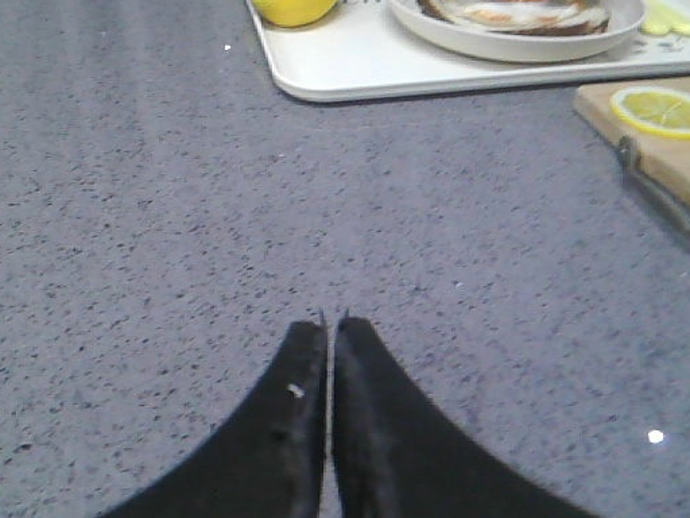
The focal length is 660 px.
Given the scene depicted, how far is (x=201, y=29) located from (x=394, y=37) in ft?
0.50

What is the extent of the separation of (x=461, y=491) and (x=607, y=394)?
7.73 inches

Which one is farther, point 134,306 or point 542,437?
point 134,306

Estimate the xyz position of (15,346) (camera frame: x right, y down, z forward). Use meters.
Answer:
(-0.127, 0.033, 0.256)

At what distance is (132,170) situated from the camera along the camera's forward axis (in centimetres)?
35.0

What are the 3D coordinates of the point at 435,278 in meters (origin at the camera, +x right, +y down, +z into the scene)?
(0.039, 0.008, 0.289)

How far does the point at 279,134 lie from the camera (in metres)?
0.38

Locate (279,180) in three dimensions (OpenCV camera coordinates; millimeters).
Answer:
(-35, -42, 346)

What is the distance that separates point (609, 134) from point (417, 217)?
0.466 feet

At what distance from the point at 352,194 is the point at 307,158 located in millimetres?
42

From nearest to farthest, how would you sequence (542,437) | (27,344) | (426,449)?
(426,449) < (542,437) < (27,344)

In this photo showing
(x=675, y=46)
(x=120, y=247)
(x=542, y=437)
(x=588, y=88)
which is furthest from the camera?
(x=675, y=46)

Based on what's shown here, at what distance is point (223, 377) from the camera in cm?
24.7

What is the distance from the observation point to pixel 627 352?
0.26 meters

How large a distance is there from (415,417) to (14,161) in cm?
33.6

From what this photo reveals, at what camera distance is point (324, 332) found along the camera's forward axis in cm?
12.5

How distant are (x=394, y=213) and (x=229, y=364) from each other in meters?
0.12

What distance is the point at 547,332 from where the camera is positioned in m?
0.27

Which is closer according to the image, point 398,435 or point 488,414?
point 398,435

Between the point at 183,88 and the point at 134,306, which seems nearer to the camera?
the point at 134,306

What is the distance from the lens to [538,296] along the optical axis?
0.927ft

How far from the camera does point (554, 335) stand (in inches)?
10.49

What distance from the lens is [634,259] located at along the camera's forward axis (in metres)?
0.30
